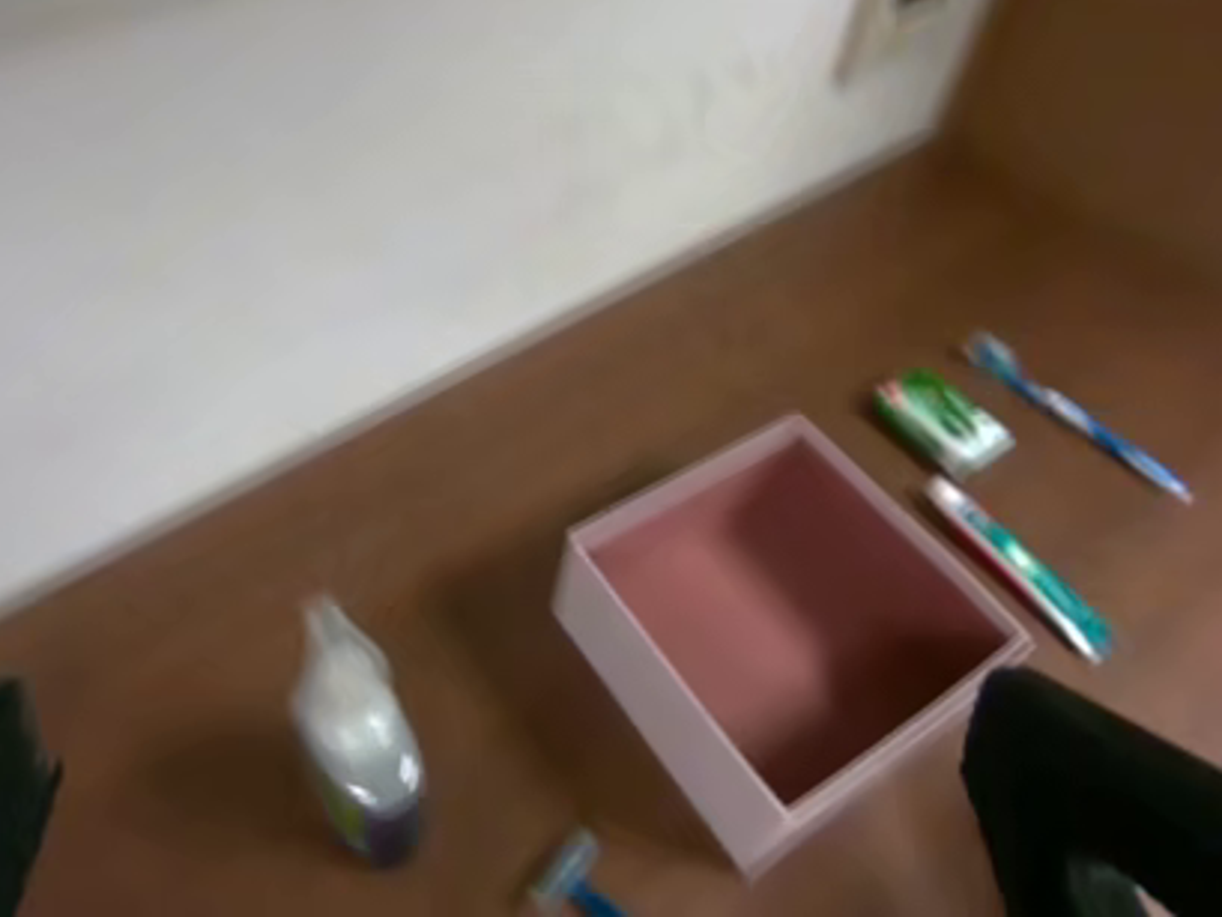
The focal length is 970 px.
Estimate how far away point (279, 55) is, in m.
0.50
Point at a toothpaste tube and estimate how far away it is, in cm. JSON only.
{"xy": [1002, 554], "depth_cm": 67.8}
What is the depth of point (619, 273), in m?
0.86
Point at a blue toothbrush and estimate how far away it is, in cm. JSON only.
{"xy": [987, 350], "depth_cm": 82.0}
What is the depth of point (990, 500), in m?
0.73
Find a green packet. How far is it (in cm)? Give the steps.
Position in the image: (954, 434)
Endpoints: (889, 383), (991, 461)
Size in the image = √((991 − 889)² + (461 − 383)²) = 128 px
True size ≈ 9.4 cm
Depth = focal length × true size ÷ size in the image = 970 × 9.4 ÷ 128 = 71.2 cm
